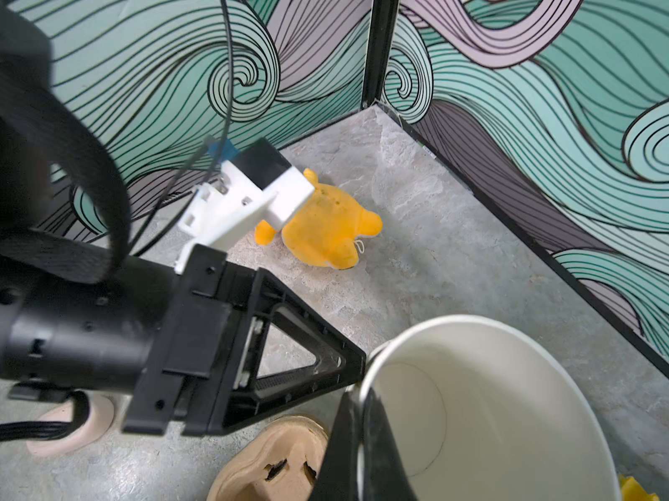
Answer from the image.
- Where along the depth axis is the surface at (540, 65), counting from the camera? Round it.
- About 34 centimetres.
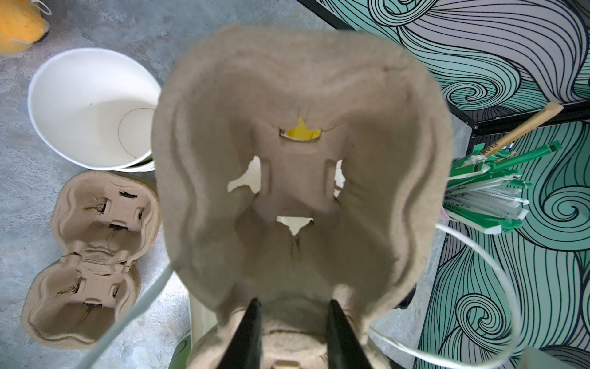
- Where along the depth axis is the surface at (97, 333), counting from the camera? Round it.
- About 28 centimetres.
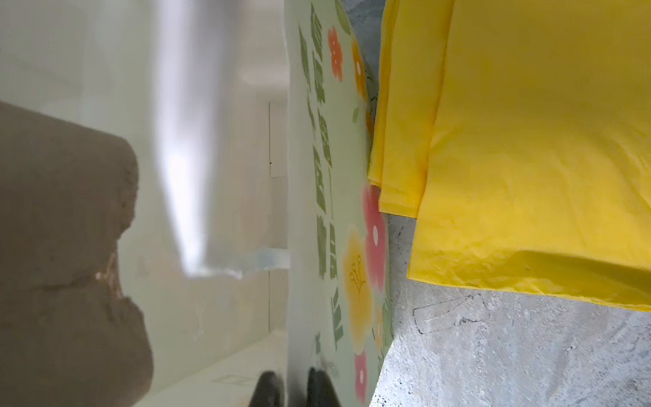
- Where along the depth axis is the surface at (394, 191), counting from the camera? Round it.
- About 26 centimetres.
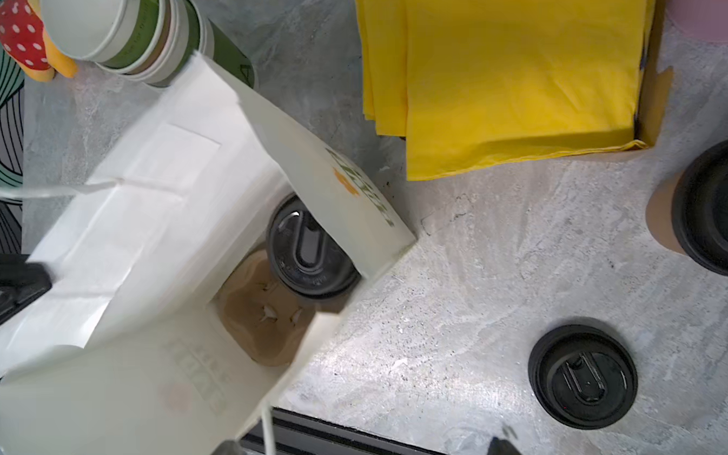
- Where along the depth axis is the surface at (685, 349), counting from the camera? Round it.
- About 33 centimetres.
